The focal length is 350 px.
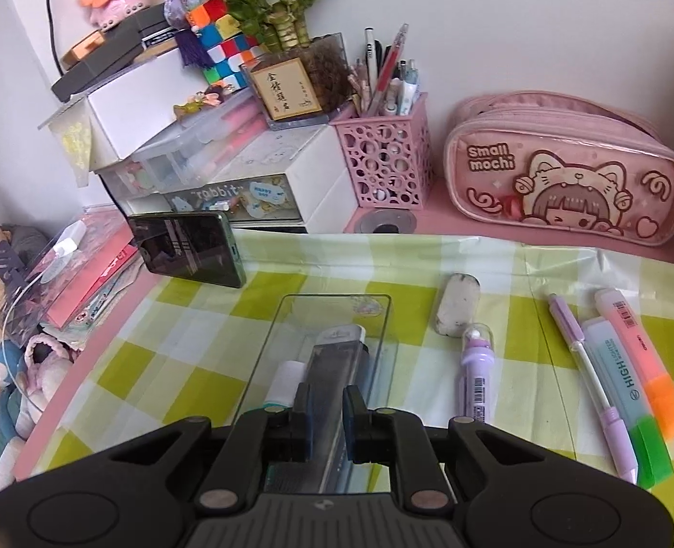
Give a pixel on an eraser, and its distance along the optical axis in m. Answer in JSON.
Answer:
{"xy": [457, 303], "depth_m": 0.235}

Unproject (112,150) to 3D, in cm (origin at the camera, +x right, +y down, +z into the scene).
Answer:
(-18.5, -10.8, 24.6)

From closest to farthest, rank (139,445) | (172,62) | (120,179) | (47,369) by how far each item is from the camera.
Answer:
(139,445)
(172,62)
(120,179)
(47,369)

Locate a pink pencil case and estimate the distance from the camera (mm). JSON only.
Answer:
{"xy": [561, 177], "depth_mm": 230}

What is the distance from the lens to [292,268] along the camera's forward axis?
319 mm

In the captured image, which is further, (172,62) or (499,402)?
(172,62)

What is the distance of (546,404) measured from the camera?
175 millimetres

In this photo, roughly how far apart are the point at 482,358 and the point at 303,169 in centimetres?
18.7

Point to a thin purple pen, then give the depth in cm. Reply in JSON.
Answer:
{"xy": [593, 385], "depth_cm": 16.4}

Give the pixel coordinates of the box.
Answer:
[369, 307]

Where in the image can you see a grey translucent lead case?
(334, 385)

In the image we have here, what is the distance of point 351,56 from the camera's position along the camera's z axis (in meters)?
0.311

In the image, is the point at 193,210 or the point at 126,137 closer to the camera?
the point at 126,137

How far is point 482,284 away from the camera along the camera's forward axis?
252mm

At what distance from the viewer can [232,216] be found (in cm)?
30.3

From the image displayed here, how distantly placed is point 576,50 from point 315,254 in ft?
1.003

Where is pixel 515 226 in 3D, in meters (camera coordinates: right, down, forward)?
(0.154, -0.044, 0.284)

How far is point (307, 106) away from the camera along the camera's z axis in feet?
0.978

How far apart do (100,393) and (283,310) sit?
0.643ft

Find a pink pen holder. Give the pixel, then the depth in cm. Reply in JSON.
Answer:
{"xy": [385, 157], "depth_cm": 32.1}

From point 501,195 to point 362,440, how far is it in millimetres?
245

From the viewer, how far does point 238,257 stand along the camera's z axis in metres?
0.311

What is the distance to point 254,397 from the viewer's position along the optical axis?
23.1 cm
